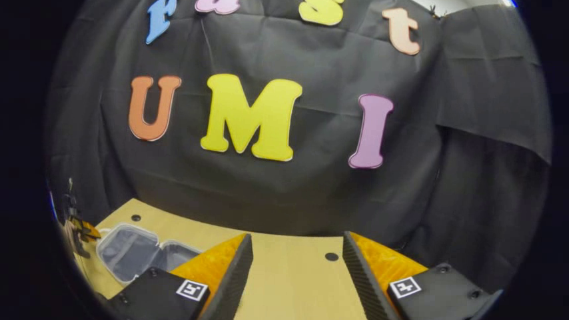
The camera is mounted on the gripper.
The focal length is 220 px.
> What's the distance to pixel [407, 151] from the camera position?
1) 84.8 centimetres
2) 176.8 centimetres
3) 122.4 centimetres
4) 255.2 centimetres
1
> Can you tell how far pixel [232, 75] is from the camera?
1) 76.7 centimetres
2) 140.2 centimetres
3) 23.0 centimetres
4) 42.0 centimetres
1
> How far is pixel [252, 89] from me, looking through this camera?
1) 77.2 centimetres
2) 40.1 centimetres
1
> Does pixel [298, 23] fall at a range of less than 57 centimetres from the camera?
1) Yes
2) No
2
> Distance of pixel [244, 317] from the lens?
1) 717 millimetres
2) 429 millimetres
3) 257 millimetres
2
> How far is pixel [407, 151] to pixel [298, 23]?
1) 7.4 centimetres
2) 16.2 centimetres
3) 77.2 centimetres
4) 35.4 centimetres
3
